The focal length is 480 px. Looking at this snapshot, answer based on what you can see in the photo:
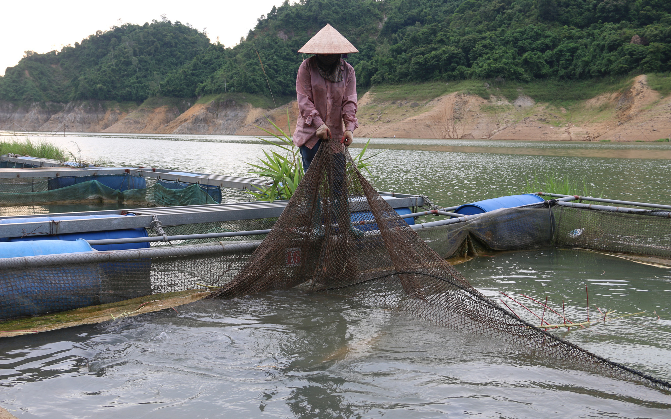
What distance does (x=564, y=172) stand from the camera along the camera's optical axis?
19.0 metres

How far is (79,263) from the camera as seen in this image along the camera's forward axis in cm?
364

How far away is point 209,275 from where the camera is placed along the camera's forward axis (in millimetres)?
4438

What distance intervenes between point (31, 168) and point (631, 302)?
41.9 ft

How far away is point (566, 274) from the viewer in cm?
543

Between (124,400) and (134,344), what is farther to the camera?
(134,344)

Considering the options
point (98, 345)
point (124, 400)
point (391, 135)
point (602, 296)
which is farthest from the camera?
point (391, 135)

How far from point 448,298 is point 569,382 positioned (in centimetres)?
103

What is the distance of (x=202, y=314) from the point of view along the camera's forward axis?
388cm

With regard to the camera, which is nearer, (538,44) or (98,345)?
(98,345)

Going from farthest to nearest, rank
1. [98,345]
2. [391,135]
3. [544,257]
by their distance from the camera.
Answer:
1. [391,135]
2. [544,257]
3. [98,345]

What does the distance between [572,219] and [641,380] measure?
13.6 ft

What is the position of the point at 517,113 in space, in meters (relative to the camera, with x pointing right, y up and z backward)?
(20.98, 11.04, -55.03)

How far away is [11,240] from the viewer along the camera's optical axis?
14.2ft

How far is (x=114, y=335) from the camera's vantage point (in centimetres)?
342

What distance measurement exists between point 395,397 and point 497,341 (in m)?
1.04

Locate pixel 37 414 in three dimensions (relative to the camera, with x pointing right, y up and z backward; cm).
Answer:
(-154, -106, -246)

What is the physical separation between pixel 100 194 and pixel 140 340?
8401 mm

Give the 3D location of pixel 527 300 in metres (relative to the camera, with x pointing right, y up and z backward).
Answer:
(1.81, -0.86, -4.50)

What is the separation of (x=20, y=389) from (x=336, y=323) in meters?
2.10

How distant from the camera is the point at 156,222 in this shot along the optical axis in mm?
4809

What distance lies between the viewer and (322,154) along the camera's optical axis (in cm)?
434

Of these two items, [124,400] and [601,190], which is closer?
[124,400]
